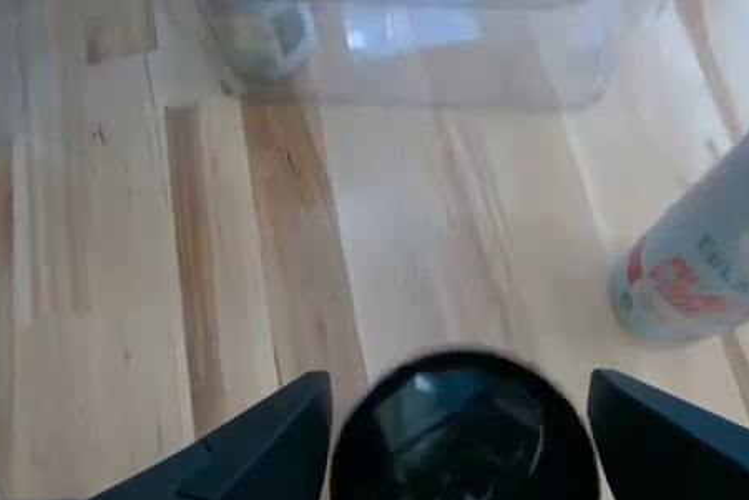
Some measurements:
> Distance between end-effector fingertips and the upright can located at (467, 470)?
16 millimetres
